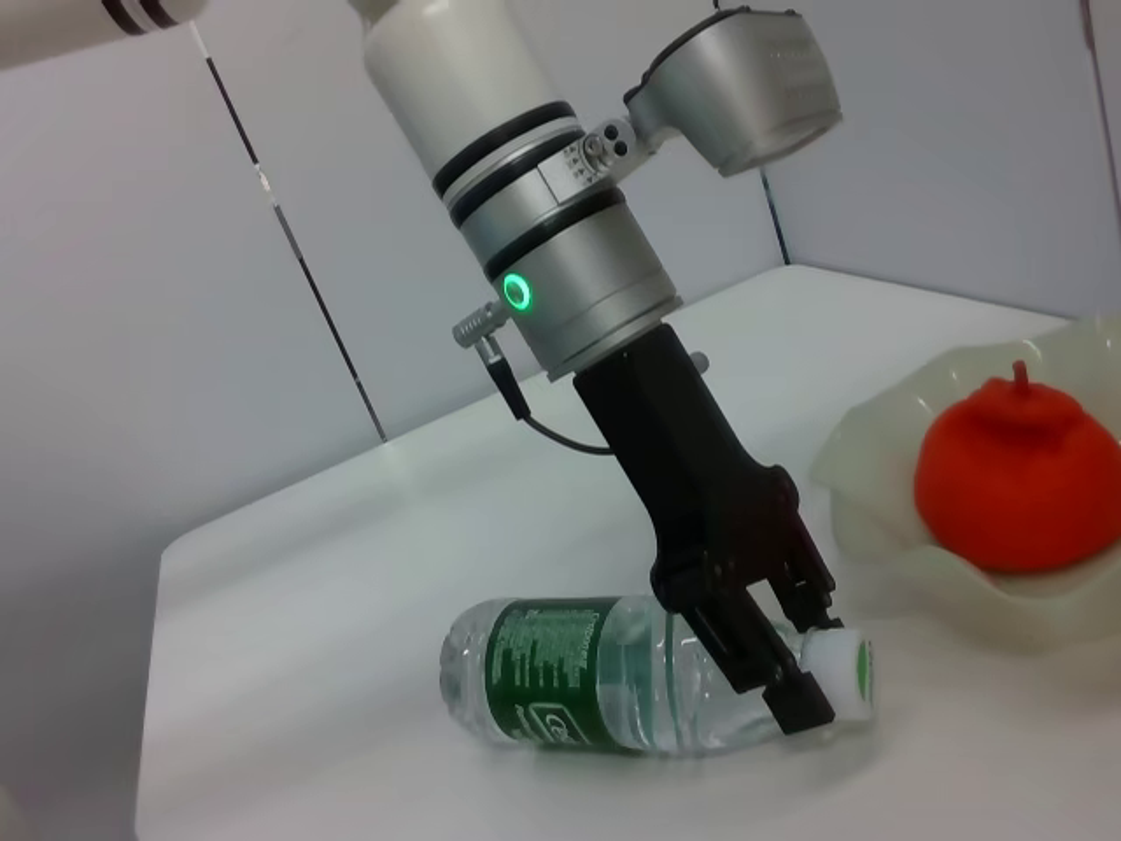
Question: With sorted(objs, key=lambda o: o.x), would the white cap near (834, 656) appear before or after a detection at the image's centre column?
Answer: After.

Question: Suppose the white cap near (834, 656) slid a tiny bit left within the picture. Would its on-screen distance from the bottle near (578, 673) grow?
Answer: No.

